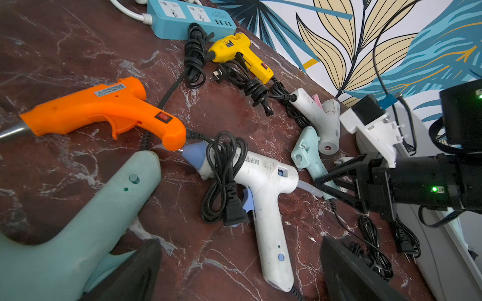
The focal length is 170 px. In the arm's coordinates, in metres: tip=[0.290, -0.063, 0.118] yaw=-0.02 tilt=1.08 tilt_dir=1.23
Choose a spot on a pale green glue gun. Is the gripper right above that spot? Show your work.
Pale green glue gun: pixel (73, 229)
Where the gripper would land: (187, 249)
Error right in the picture ≈ -0.091 m
Error up in the picture ≈ 0.010 m
Picture right, in the arm's axes = (cos(yaw), sin(yaw)) = (cos(-0.02), sin(-0.02)) = (1.000, -0.020)
Picture up, in the arm's axes = (-sin(yaw), cos(yaw)) = (0.020, 1.000)
Move = error right × picture right + error up × picture up = -0.091 × (1.000, -0.020) + 0.010 × (0.020, 1.000) = (-0.091, 0.012) m
New position = tip + move = (0.290, -0.063) + (-0.091, 0.012) = (0.199, -0.051) m
Distance to move = √((-0.091)² + 0.012²) = 0.092 m
Lined up (within 0.02 m)? 0.092 ≥ 0.02, so no
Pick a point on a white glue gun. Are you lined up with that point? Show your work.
White glue gun: pixel (263, 181)
Where the gripper would land: (187, 249)
Error right in the picture ≈ 0.074 m
Error up in the picture ≈ 0.069 m
Picture right, in the arm's axes = (cos(yaw), sin(yaw)) = (cos(-0.02), sin(-0.02)) = (1.000, -0.020)
Picture up, in the arm's axes = (-sin(yaw), cos(yaw)) = (0.020, 1.000)
Move = error right × picture right + error up × picture up = 0.074 × (1.000, -0.020) + 0.069 × (0.020, 1.000) = (0.075, 0.068) m
New position = tip + move = (0.290, -0.063) + (0.075, 0.068) = (0.365, 0.005) m
Distance to move = √(0.075² + 0.068²) = 0.101 m
Lined up (within 0.02 m)? 0.101 ≥ 0.02, so no
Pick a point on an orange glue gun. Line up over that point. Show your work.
Orange glue gun: pixel (105, 109)
Where the gripper would land: (187, 249)
Error right in the picture ≈ -0.106 m
Error up in the picture ≈ 0.113 m
Picture right, in the arm's axes = (cos(yaw), sin(yaw)) = (cos(-0.02), sin(-0.02)) = (1.000, -0.020)
Picture up, in the arm's axes = (-sin(yaw), cos(yaw)) = (0.020, 1.000)
Move = error right × picture right + error up × picture up = -0.106 × (1.000, -0.020) + 0.113 × (0.020, 1.000) = (-0.104, 0.115) m
New position = tip + move = (0.290, -0.063) + (-0.104, 0.115) = (0.186, 0.052) m
Distance to move = √((-0.104)² + 0.115²) = 0.155 m
Lined up before the move (within 0.02 m)? 0.155 ≥ 0.02, so no
